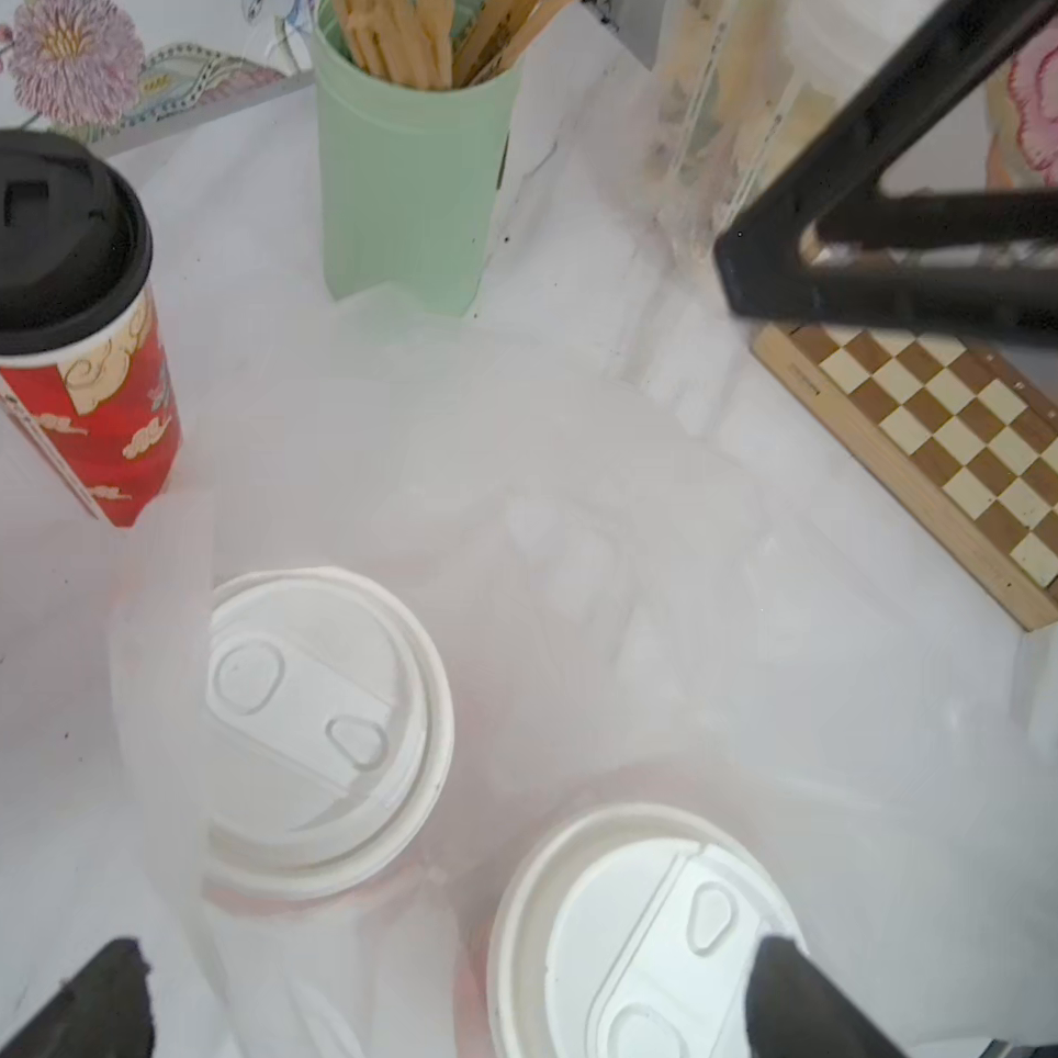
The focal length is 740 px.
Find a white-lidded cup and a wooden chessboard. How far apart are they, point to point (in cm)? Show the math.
White-lidded cup: at (324, 684), depth: about 20.5 cm
Wooden chessboard: at (1020, 492), depth: about 45.7 cm
Gap across the image: about 39.5 cm
Depth gap = 45.7 - 20.5 = 25.2 cm
Straight-line distance = sqrt(gap across the image^2 + depth gap^2) = sqrt(39.5^2 + 25.2^2) = 46.9 cm
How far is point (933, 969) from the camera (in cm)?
37.1
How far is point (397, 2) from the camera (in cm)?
33.2
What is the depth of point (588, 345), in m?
0.497
